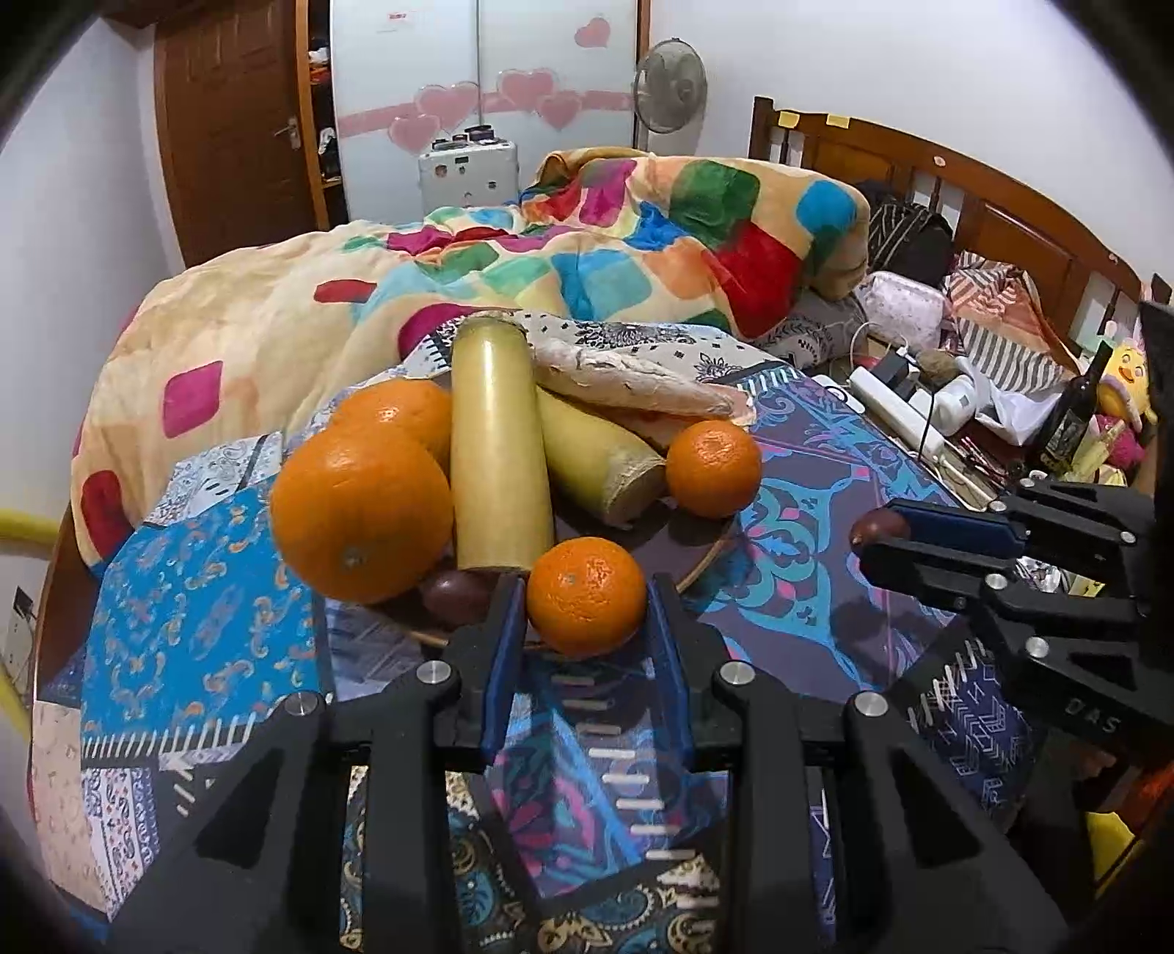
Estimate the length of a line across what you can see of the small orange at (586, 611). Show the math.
Real size ≈ 3.2 cm
Edges: (586, 537), (586, 657)
Apparent size = 657 − 537 = 120 px
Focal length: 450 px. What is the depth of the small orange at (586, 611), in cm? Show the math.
Depth = focal length × real size ÷ apparent size = 450 × 3.2 ÷ 120 = 12.0 cm
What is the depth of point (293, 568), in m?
0.121
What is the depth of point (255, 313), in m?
0.433
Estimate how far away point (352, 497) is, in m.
0.116
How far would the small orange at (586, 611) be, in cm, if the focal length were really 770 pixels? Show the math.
Depth = focal length × real size ÷ apparent size = 770 × 3.2 ÷ 120 = 20.5 cm
